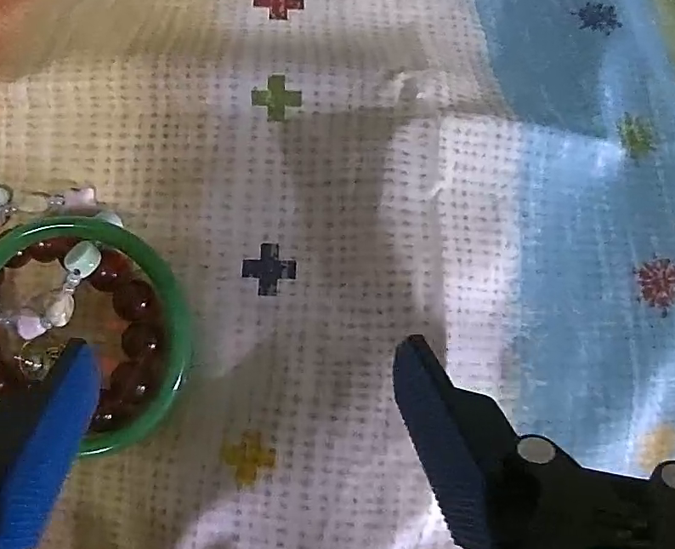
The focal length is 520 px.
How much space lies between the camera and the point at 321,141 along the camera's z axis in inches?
6.48

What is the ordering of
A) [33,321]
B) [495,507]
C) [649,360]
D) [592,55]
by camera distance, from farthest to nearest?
1. [592,55]
2. [649,360]
3. [33,321]
4. [495,507]

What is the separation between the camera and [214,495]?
0.443 feet

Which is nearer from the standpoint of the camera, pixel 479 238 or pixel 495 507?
pixel 495 507

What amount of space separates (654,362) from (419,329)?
0.299 feet

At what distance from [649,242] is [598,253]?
2.6 cm

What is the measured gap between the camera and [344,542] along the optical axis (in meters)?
0.135

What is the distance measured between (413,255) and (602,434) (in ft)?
0.292

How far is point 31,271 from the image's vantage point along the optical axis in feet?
0.501

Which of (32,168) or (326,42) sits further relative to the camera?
(326,42)

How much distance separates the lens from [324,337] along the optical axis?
0.499 ft

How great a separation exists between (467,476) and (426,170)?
0.105 meters

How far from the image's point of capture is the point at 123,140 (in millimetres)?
162

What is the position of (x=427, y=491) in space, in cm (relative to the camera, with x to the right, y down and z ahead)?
(2.8, 6.3, 14.3)

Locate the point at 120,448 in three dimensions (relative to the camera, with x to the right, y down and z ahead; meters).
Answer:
(-0.061, 0.052, 0.137)

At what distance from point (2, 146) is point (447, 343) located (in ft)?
0.549

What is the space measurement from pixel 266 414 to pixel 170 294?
0.045 m

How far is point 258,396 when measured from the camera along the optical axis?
0.479 ft

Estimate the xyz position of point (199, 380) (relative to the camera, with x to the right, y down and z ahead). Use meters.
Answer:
(-0.039, 0.032, 0.147)

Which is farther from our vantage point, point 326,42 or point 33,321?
point 326,42

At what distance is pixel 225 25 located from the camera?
180mm

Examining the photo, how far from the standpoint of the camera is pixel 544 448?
0.081 metres

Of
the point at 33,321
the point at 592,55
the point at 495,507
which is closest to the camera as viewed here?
the point at 495,507
